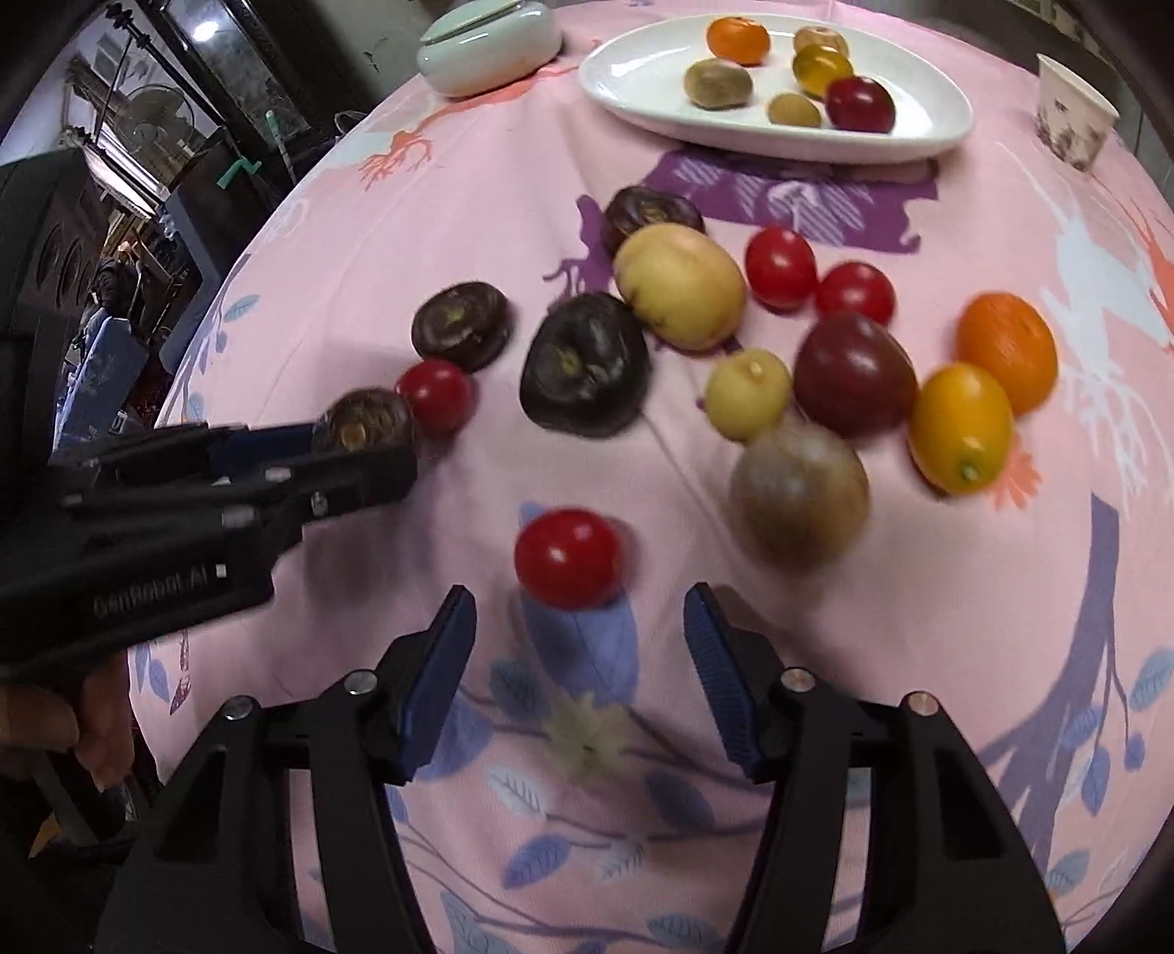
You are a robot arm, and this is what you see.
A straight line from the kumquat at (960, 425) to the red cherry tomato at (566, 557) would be 0.116 meters long.
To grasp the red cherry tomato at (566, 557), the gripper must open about 0.031 meters.
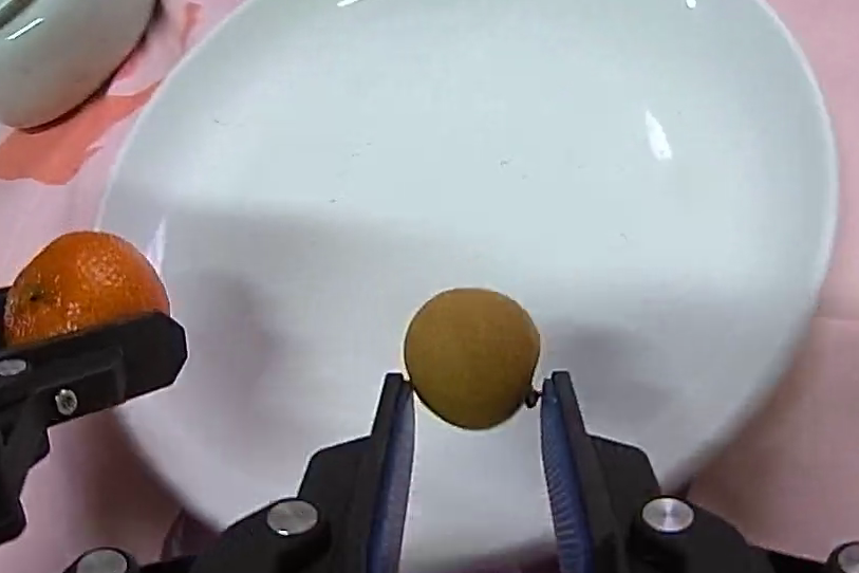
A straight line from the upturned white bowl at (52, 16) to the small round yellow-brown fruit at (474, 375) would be 0.306 meters long.
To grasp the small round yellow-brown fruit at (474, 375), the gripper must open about 0.025 meters.
